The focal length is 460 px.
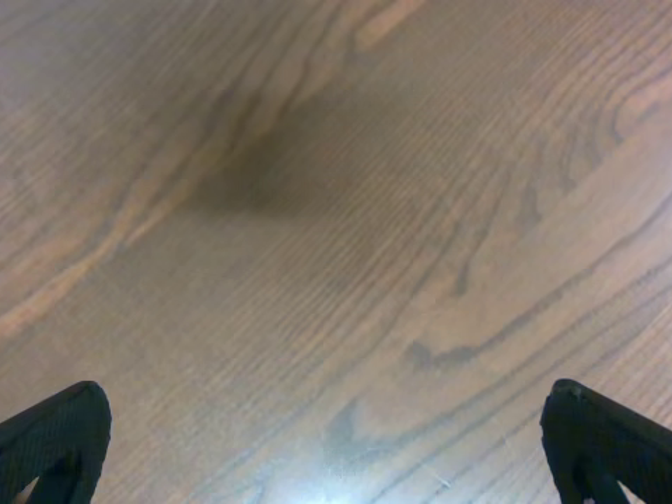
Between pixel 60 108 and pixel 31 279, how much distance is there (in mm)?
132

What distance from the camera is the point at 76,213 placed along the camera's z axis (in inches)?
12.56

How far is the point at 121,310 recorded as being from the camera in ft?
1.001

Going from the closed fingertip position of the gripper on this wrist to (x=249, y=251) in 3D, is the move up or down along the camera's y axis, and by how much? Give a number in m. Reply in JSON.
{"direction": "up", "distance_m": 0.035}

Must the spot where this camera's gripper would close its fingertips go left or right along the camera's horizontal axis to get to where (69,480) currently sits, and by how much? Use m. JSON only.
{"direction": "left", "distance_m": 0.046}

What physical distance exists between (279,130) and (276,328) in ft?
0.473

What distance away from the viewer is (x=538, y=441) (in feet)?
0.961

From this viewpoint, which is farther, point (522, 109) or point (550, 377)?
point (522, 109)

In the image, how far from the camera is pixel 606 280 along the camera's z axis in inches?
12.40

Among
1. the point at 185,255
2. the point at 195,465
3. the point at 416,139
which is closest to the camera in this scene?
the point at 195,465

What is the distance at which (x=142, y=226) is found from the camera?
0.318 meters

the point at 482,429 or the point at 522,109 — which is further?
the point at 522,109

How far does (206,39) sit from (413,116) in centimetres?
17.3

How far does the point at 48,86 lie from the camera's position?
34.0cm

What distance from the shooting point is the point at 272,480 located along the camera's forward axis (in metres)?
0.285

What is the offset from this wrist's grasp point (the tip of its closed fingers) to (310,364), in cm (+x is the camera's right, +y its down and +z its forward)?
(-1.4, 4.0, 20.5)

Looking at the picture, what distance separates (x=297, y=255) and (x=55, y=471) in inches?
9.34

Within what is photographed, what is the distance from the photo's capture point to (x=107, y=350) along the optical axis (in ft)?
0.982

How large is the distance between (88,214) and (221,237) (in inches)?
3.89

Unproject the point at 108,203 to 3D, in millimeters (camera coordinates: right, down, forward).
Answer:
(-164, -35, 321)

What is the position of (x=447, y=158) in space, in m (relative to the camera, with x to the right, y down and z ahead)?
(0.080, -0.068, 0.332)

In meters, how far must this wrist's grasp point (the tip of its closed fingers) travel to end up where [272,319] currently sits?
0.215

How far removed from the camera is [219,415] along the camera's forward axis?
292 millimetres

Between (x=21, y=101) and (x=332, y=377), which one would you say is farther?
(x=21, y=101)

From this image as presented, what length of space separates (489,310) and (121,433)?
256 millimetres

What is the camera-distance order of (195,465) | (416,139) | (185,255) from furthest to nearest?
1. (416,139)
2. (185,255)
3. (195,465)

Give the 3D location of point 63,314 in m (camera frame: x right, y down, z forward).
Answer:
(-0.187, 0.043, 0.304)
